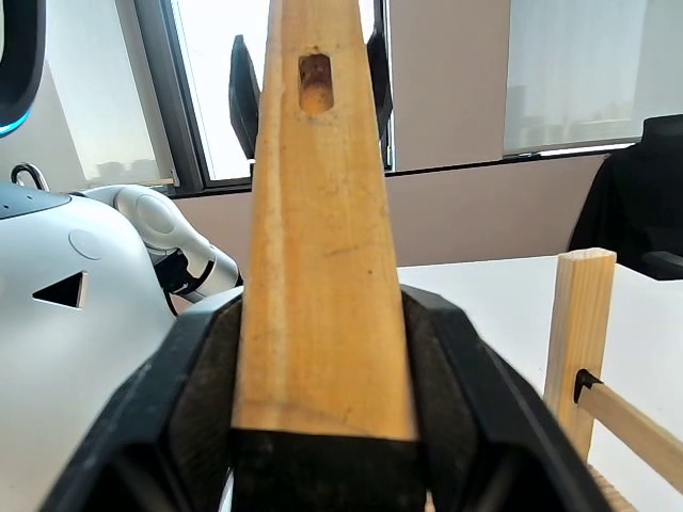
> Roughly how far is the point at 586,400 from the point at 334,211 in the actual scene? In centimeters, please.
23.9 cm
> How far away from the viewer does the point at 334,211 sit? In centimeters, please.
8.7 cm
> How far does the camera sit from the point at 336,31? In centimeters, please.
11.0 cm
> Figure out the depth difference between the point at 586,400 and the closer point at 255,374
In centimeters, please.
14.8 cm
